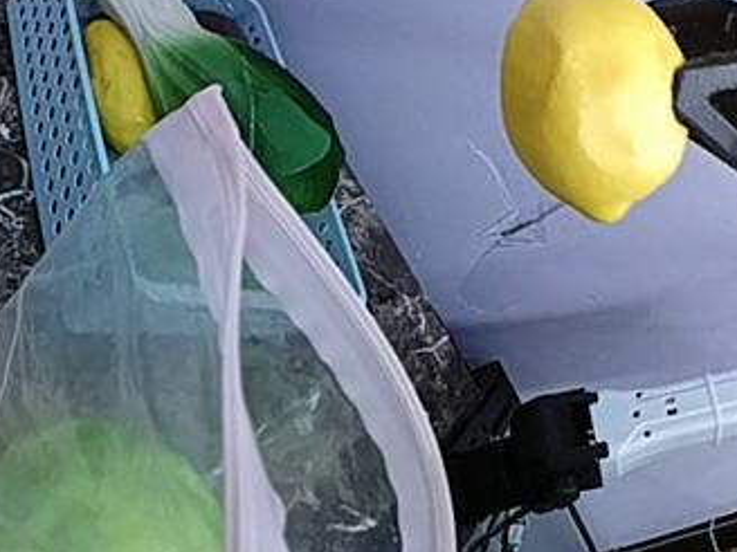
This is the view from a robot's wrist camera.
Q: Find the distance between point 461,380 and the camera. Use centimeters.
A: It's 79.2 centimeters away.
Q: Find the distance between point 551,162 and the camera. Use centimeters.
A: It's 25.0 centimeters away.
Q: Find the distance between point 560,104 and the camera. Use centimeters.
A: It's 23.8 centimeters away.
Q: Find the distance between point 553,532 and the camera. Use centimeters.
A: It's 81.3 centimeters away.
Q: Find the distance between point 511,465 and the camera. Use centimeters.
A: It's 62.4 centimeters away.
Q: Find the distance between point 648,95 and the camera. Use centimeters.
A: It's 23.5 centimeters away.
